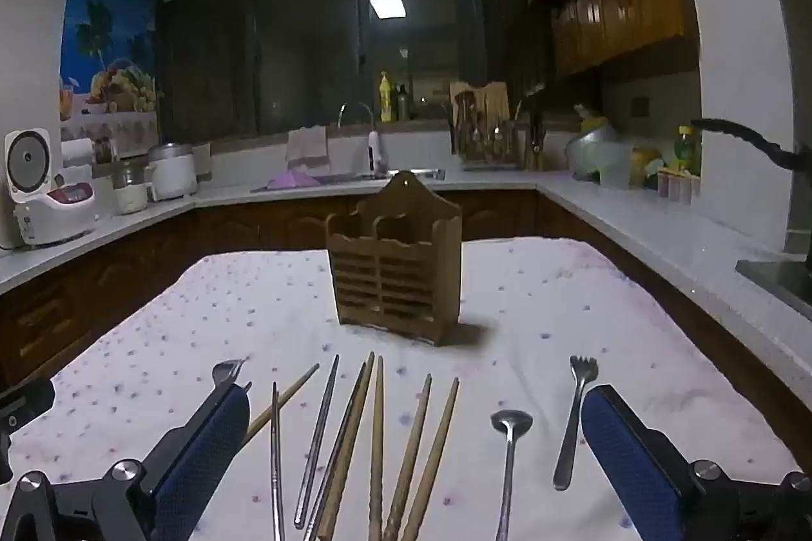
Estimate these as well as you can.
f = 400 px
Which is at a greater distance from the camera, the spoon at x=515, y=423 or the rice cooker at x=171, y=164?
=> the rice cooker
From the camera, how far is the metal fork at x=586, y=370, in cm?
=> ~35.7 cm
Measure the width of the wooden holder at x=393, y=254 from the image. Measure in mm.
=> ~157 mm
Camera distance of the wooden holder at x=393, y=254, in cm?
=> ~42.9 cm
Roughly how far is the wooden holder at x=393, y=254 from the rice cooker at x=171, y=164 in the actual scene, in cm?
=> ~173.5 cm
